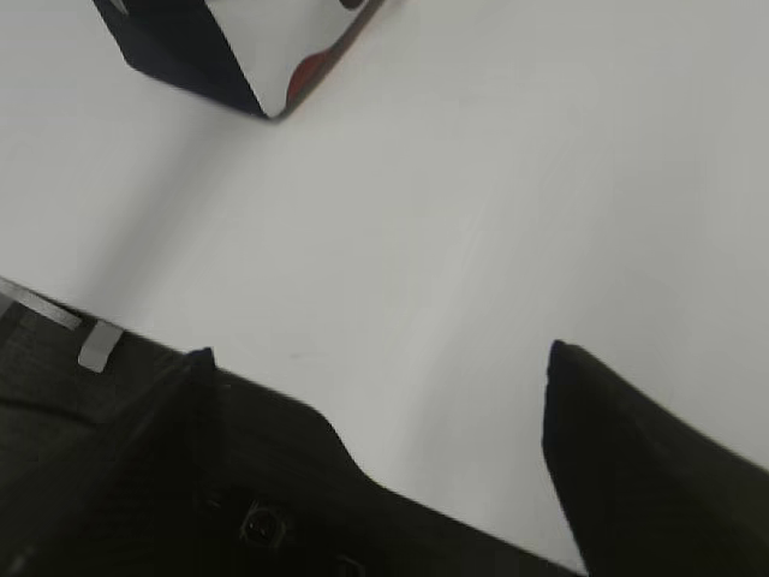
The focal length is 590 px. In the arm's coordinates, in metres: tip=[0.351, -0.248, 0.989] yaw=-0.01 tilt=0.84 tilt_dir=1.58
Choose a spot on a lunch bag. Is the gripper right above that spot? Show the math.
Lunch bag: at (240, 54)
Where the gripper would land: (387, 473)
Gap right in the picture ~ -0.089 m
Gap up in the picture ~ 0.252 m
Picture right, in the arm's axes = (cos(yaw), sin(yaw)) = (cos(-0.01), sin(-0.01)) = (1.000, -0.010)
Picture up, in the arm's axes = (-sin(yaw), cos(yaw)) = (0.010, 1.000)
Move = gap right * picture right + gap up * picture up = -0.089 * (1.000, -0.010) + 0.252 * (0.010, 1.000) = (-0.086, 0.253) m
New position = tip + move = (0.351, -0.248) + (-0.086, 0.253) = (0.265, 0.005) m
Distance to move = sqrt((-0.086)**2 + 0.253**2) = 0.267 m
Lined up (within 0.02 m)? 0.267 >= 0.02, so no
